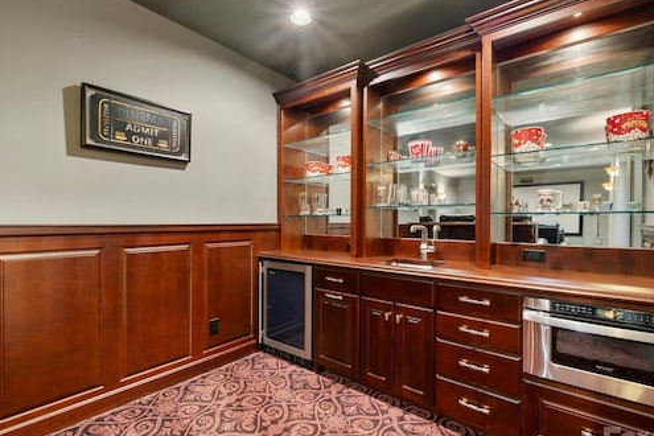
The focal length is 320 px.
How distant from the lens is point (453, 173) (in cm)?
263

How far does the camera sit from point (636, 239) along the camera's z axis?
194cm

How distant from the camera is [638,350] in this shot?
1503 mm

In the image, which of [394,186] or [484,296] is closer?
[484,296]

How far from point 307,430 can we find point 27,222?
2.05 metres

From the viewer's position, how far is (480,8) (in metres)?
2.42

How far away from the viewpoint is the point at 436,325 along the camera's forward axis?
6.58 feet

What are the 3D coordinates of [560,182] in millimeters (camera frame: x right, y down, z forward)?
(1509, -225, 2159)

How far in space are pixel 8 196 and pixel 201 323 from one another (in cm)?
151

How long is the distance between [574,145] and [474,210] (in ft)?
2.25

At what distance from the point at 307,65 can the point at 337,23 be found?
784 millimetres

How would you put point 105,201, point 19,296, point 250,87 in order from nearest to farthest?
1. point 19,296
2. point 105,201
3. point 250,87

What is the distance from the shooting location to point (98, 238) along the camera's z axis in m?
2.08

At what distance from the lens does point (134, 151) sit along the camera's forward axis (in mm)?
2273

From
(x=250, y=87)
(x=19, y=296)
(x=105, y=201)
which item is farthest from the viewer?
(x=250, y=87)

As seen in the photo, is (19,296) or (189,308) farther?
(189,308)

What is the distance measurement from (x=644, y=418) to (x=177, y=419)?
243 cm

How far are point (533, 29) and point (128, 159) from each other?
110 inches

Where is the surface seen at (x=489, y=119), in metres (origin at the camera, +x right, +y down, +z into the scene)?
(1.05, -0.64, 2.15)

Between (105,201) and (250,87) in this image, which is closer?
(105,201)

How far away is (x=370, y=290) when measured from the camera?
91.2 inches

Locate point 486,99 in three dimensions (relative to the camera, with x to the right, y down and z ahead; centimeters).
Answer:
(103, -77, 216)

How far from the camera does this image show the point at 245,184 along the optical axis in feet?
9.98
